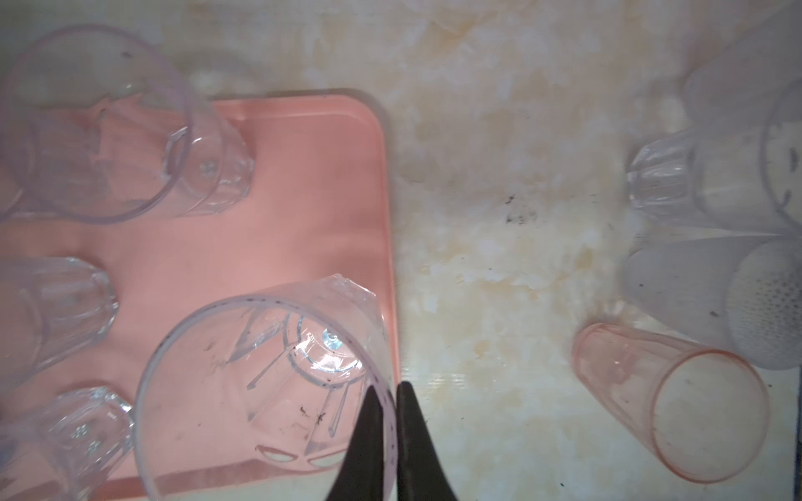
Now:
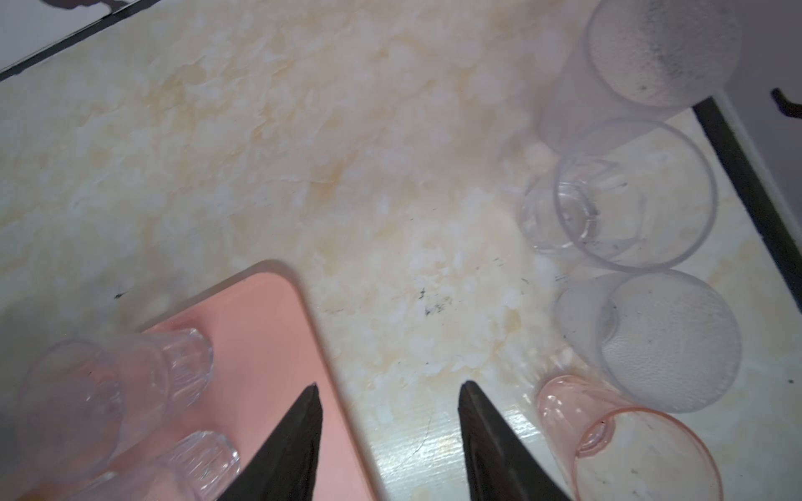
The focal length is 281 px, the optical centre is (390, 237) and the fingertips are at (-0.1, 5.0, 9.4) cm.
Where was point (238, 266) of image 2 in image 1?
[313, 81]
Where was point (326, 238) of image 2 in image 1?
[428, 94]
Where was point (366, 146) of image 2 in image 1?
[509, 11]
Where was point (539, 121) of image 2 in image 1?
[688, 74]
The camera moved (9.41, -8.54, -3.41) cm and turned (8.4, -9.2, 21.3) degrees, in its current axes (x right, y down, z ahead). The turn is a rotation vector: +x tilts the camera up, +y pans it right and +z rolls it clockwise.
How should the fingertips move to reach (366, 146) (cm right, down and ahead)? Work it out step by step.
Same point in image 1: (509, 11)
Lens distortion: small
Without the rotation = (509, 11) rotated by (-8.4, 9.2, -21.3) degrees = (467, 29)
Shift in y = 29 − 146 = -117 px
Pixels from centre = 29 − 237 = -208 px
Depth = (focal length × move down − pixels from centre × move ahead) ÷ shift = (281 × (-8.54) − (-208) × (-3.41)) ÷ (-117) = (-2399.74 − 709.28) ÷ (-117) = -3109.02 ÷ (-117) = 26.6 cm
Right of the camera ≈ -2.2 cm
Down from the camera ≈ -8.1 cm
From the fingertips = (right, down, depth) − fingertips = (-2.2, -8.1, 26.6) − (-0.1, 5.0, 9.4) = (-2.1, -13.1, 17.2) cm
If I closed now, would that point be between the fingertips? no
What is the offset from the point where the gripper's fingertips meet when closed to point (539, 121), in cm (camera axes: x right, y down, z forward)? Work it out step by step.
Same point in image 1: (688, 74)
Lens distortion: small
Without the rotation = (688, 74) rotated by (-8.4, 9.2, -21.3) degrees = (676, -7)
Shift in x = 676 − 539 = 137 px
Pixels from centre = 676 − 390 = 286 px
Depth = (focal length × move right − pixels from centre × move ahead) ÷ shift = (281 × 9.41 − 286 × (-3.41)) ÷ 137 = (2644.21 − (-975.26)) ÷ 137 = 3619.47 ÷ 137 = 26.4 cm
Right of the camera ≈ 14.1 cm
Down from the camera ≈ -10.3 cm
From the fingertips = (right, down, depth) − fingertips = (14.1, -10.3, 26.4) − (-0.1, 5.0, 9.4) = (14.2, -15.3, 17.0) cm
If I closed now, would that point be between the fingertips? no
